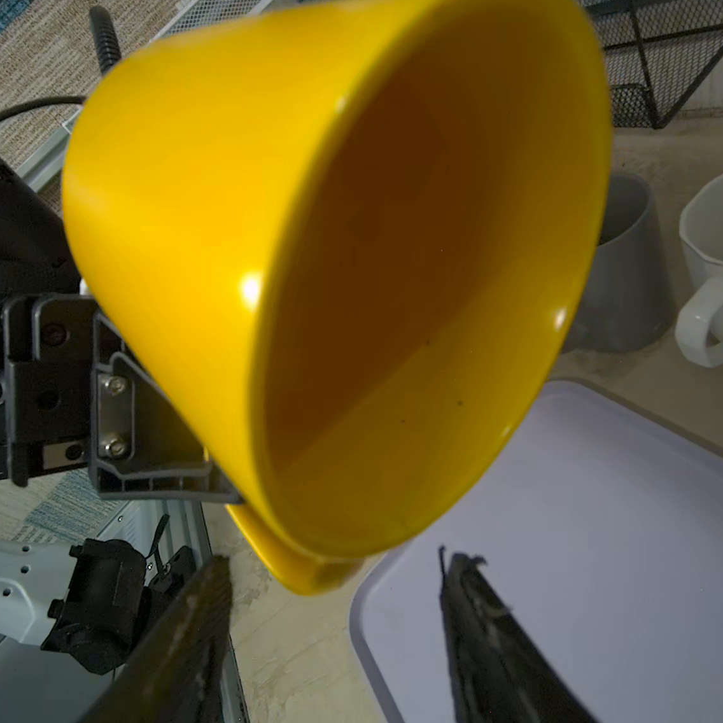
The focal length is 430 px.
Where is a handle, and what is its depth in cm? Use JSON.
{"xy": [694, 322], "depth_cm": 23.9}
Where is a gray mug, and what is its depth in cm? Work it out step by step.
Location: (625, 312)
Opposite edges: (613, 352), (654, 204)
Apparent span = sqrt((654 - 613)^2 + (352 - 204)^2) = 154 px
Real span: about 11.6 cm
Depth = focal length * real span / apparent span = 430 * 11.6 / 154 = 32.4 cm
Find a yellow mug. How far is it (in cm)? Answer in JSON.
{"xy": [303, 172], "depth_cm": 4.1}
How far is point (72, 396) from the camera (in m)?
0.15
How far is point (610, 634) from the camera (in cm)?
25.9
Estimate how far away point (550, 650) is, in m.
0.27
